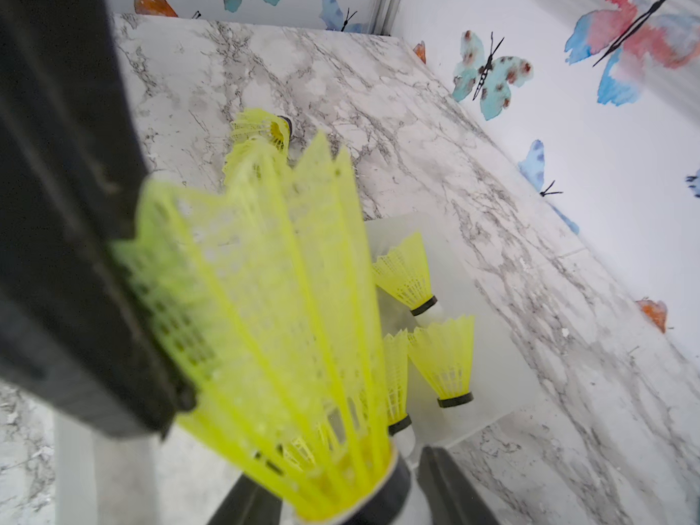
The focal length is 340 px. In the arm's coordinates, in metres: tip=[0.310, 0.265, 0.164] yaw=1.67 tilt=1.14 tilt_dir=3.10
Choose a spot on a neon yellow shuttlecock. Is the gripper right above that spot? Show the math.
Neon yellow shuttlecock: pixel (439, 344)
Spot straight below the gripper: (275, 519)
Offset right in the image ≈ 0.101 m
Offset up in the image ≈ 0.099 m
Image right, in the arm's axes = (cos(yaw), sin(yaw)) = (cos(1.67), sin(1.67)) = (-0.099, 0.995)
Image up, in the arm's axes = (-sin(yaw), cos(yaw)) = (-0.995, -0.099)
Move = offset right × image right + offset up × image up = 0.101 × (-0.099, 0.995) + 0.099 × (-0.995, -0.099) = (-0.109, 0.091) m
Goal = tip + move = (0.310, 0.265) + (-0.109, 0.091) = (0.201, 0.356) m
Length of the move = √((-0.109)² + 0.091²) = 0.142 m
Lined up (within 0.02 m)? 0.142 ≥ 0.02, so no
